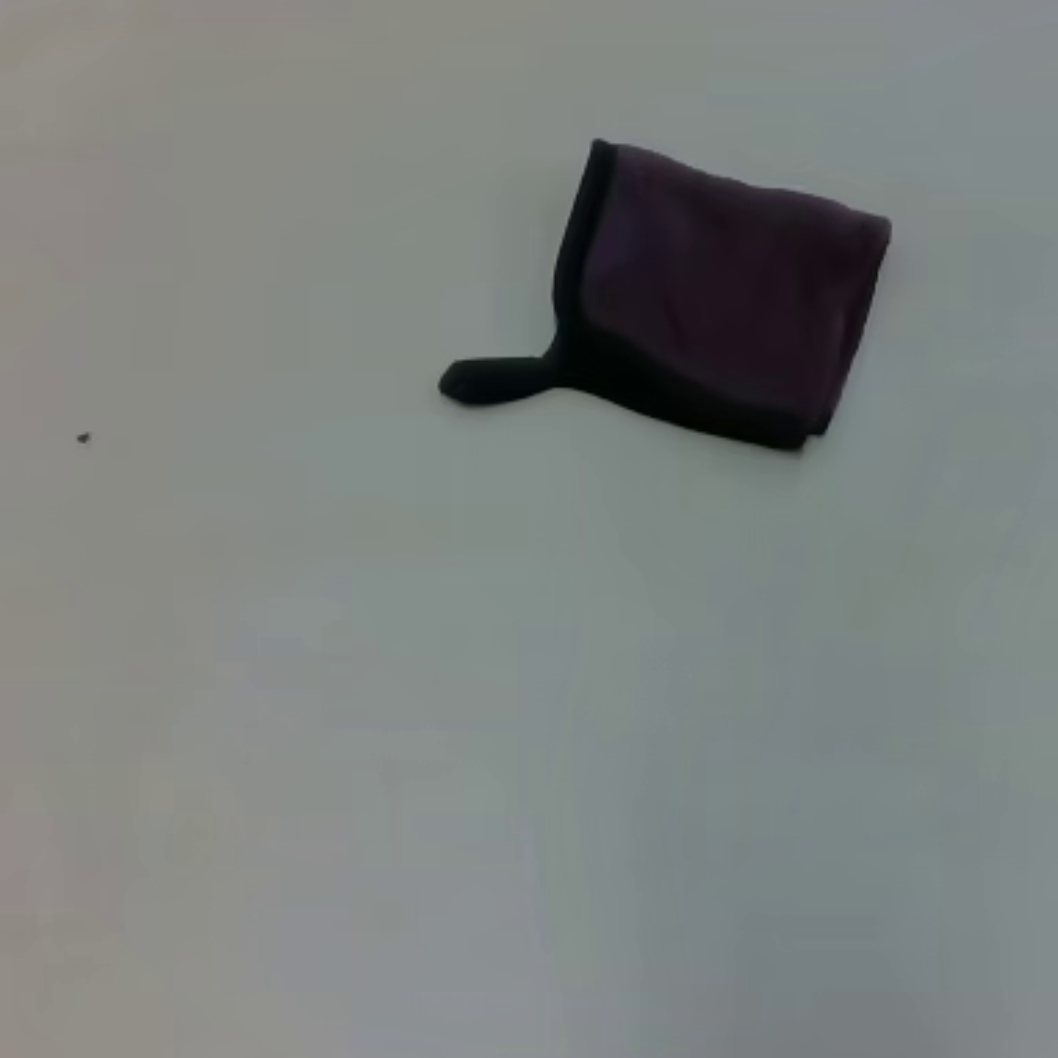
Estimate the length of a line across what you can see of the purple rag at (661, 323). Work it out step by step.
Physical size: about 9.2 cm
Endpoints: (638, 411), (702, 173)
Apparent size = sqrt((702 - 638)^2 + (411 - 173)^2) = 246 px
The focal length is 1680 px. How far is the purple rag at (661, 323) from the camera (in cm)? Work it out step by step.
Depth = focal length * physical size / apparent size = 1680 * 9.2 / 246 = 62.8 cm
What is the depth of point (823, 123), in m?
0.68
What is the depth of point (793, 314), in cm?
60.5
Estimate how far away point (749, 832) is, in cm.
52.3
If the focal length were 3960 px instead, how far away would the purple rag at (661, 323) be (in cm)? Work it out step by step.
Depth = focal length * physical size / apparent size = 3960 * 9.2 / 246 = 148.1 cm
